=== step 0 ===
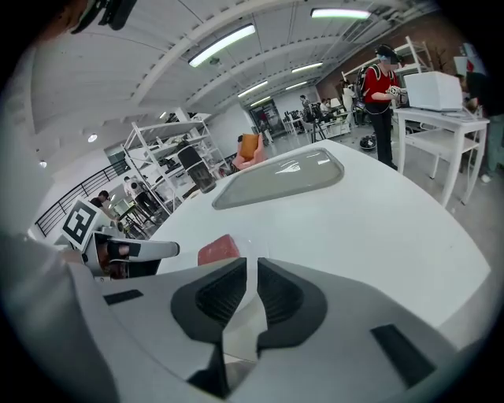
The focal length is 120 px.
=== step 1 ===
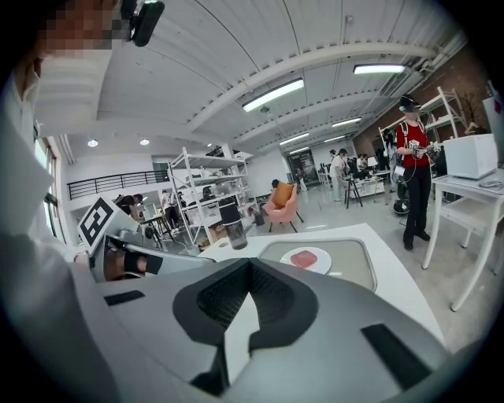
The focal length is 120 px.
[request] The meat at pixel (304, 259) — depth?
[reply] That's 0.34 m.
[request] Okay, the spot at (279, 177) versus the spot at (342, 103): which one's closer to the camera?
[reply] Looks like the spot at (342, 103).
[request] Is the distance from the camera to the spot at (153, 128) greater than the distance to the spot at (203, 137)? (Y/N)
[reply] N
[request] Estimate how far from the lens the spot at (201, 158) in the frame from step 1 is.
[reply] The camera is 2.22 m from the spot at (201, 158) in the frame from step 1.
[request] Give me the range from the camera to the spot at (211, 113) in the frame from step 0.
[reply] 4.38 m from the camera.
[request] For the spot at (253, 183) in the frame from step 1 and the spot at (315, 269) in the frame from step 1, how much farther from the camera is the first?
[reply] Around 5.53 m deeper.
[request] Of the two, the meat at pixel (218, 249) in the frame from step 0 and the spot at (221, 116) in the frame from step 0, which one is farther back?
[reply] I'd go with the spot at (221, 116) in the frame from step 0.
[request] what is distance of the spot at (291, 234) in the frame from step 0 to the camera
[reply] Its depth is about 0.16 m.
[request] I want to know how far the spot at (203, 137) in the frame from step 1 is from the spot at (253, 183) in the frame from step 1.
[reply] Just about 3.34 m.
